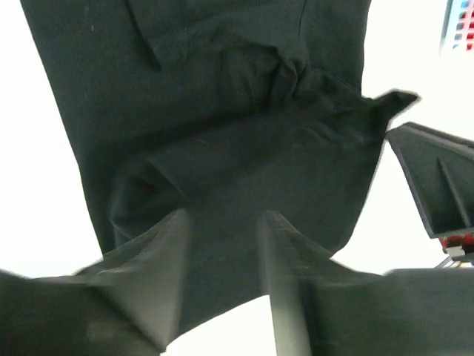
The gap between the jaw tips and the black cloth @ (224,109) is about 3.7 inches.
